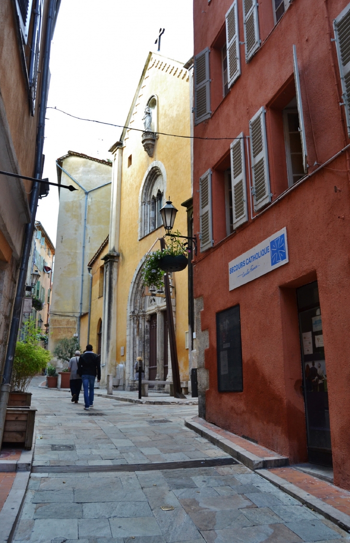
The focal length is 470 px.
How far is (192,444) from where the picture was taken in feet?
22.0

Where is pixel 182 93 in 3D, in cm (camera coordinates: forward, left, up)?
(1908, -30, 719)

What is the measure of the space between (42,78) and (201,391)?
20.4 ft

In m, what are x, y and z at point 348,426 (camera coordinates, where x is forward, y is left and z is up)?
(4.44, -1.63, -1.46)

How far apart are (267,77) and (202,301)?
3.98m

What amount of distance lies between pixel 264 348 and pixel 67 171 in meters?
30.2

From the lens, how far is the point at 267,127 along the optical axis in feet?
22.1

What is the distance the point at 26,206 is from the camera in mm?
6695

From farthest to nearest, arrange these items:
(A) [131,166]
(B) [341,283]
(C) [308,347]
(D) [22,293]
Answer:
(A) [131,166]
(D) [22,293]
(C) [308,347]
(B) [341,283]

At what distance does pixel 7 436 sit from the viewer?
5.73 m

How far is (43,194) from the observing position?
31.6 feet

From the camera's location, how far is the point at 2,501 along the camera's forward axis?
12.8 ft

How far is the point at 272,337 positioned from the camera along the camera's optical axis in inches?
238

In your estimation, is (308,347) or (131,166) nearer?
(308,347)

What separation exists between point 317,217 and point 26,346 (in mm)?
6488

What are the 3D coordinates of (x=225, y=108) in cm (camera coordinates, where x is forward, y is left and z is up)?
(836, -89, 288)

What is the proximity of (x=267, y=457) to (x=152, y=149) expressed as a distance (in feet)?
57.9

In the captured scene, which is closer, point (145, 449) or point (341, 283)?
point (341, 283)

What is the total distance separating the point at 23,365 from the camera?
9133mm

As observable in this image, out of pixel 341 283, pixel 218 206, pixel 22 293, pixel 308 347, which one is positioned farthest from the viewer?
pixel 218 206

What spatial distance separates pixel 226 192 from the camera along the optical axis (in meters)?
8.73

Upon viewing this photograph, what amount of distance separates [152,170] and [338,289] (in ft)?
56.9

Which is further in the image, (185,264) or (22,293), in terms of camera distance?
(185,264)
